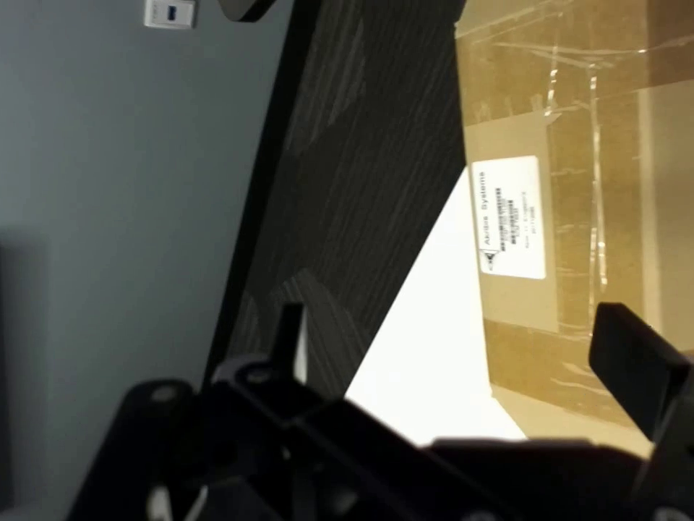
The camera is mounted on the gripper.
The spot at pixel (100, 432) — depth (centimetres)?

Approx. 205cm

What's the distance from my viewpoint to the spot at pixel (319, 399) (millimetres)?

Approx. 101mm

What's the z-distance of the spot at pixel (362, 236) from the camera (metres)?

Approx. 1.64m

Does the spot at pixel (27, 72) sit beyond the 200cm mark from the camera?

No

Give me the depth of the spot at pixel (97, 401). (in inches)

Approx. 76in

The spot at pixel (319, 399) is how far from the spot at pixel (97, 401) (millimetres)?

Approx. 2107mm

